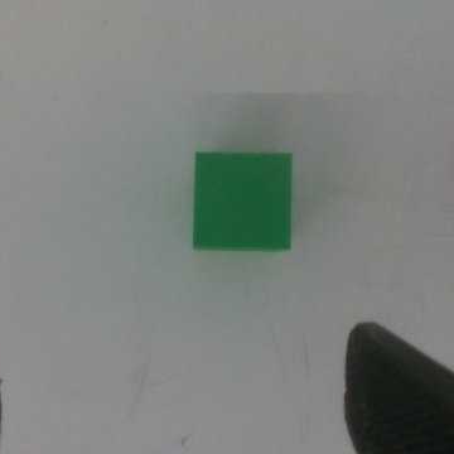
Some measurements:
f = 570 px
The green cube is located 17.4 cm from the end effector's fingertips.
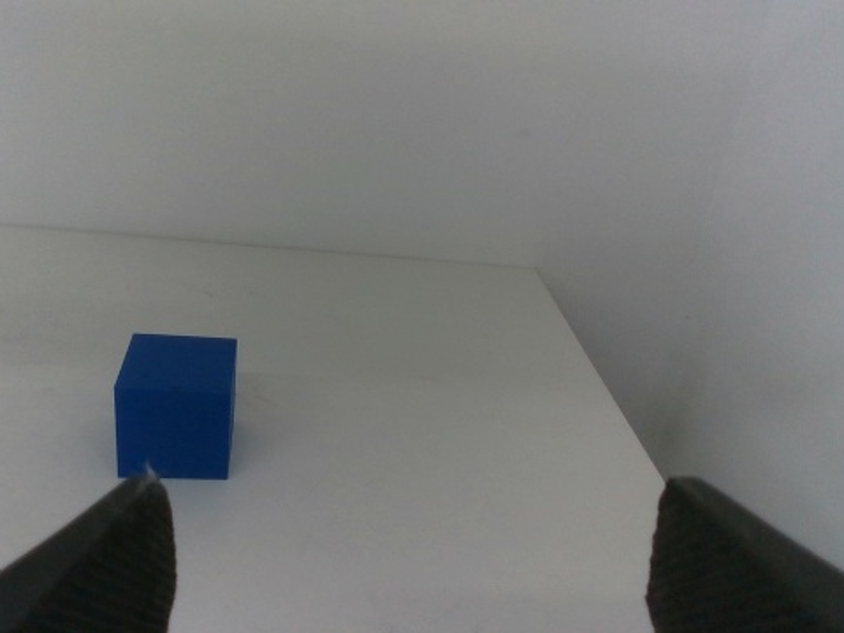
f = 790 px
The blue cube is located 26.1 cm from the end effector's fingertips.
